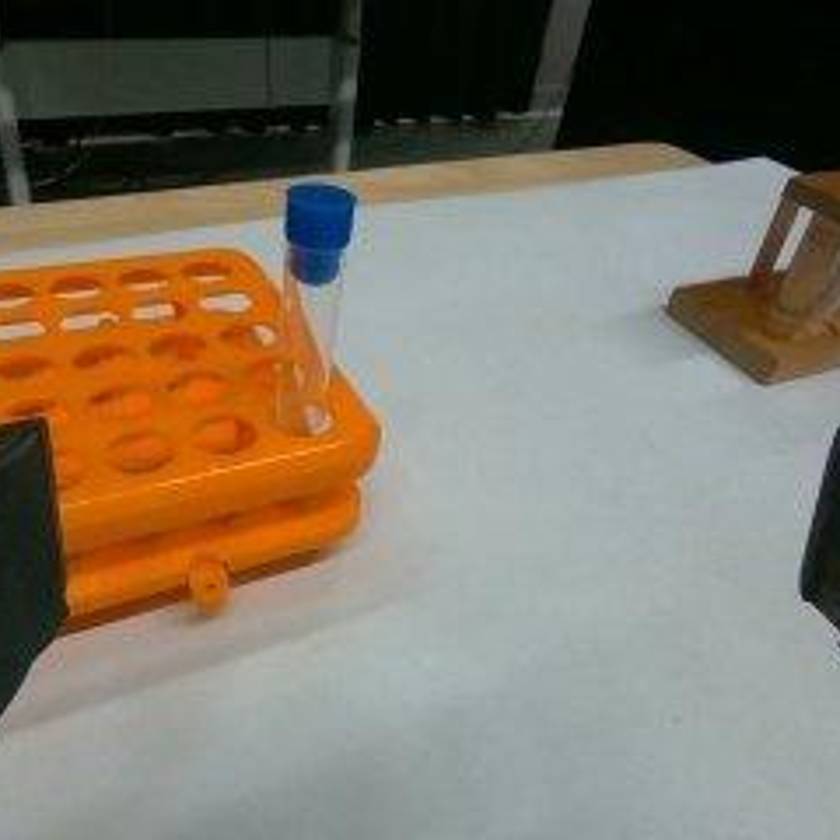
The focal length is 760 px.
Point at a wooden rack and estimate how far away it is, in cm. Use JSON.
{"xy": [743, 313], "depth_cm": 36.5}
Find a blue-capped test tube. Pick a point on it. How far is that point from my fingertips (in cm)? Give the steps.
Where the fingertips would meet: at (425, 471), depth ≈ 11.4 cm
Blue-capped test tube: at (320, 201), depth ≈ 17.3 cm
Ahead = object depth - fingertip depth = 17.3 - 11.4 = 5.9 cm
Right of the fingertips ≈ -1.9 cm
Down from the fingertips ≈ -5.8 cm
Distance = √(ahead² + right² + down²) = √(5.9² + (-1.9)² + (-5.8)²) = 8.5 cm
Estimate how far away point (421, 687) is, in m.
0.207
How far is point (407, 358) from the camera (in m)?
0.332
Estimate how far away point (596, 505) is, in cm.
27.1
